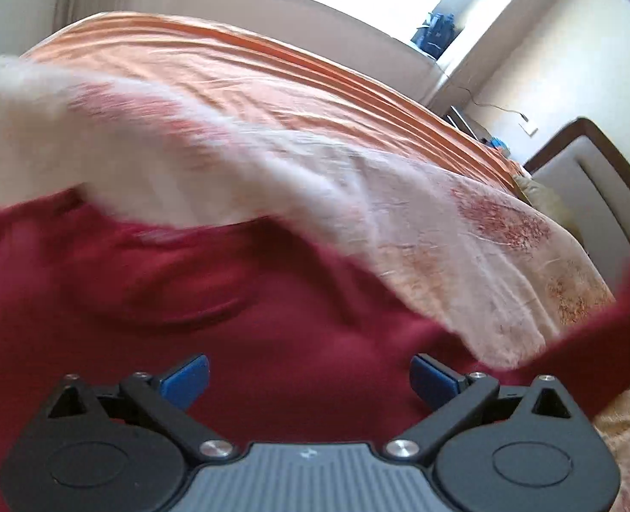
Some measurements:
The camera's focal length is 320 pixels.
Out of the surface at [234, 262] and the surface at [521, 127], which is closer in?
The surface at [234, 262]
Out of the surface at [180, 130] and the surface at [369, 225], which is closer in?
The surface at [180, 130]
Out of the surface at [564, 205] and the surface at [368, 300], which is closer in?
The surface at [368, 300]
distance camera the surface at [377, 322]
10.6 inches
